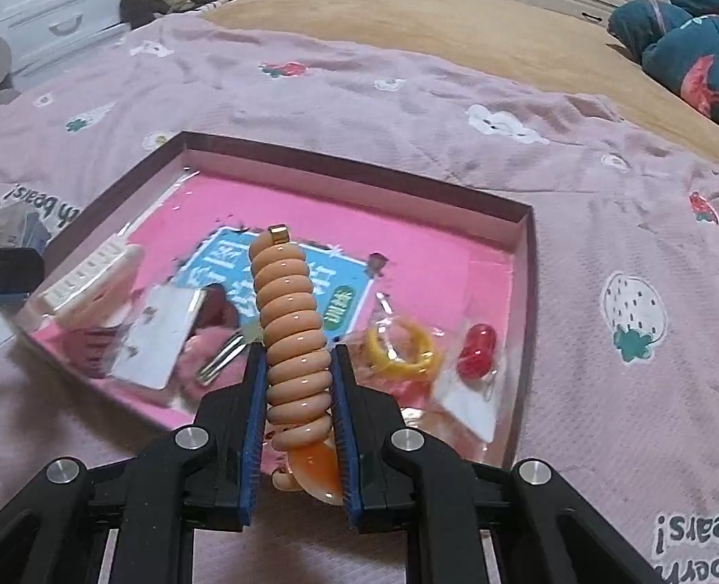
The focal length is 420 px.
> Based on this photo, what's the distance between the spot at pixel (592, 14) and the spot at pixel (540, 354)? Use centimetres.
The direct distance between the spot at pixel (592, 14) and the spot at pixel (540, 354) works out to 249.9 cm.
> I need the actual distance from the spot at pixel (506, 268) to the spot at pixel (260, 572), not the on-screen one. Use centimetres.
In the real scene, the spot at pixel (506, 268) and the spot at pixel (260, 572) are separated by 24.8 cm, point to point.
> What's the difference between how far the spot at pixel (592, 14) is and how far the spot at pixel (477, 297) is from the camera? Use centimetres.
Depth-wise, the spot at pixel (592, 14) exceeds the spot at pixel (477, 297) by 145.9 cm.
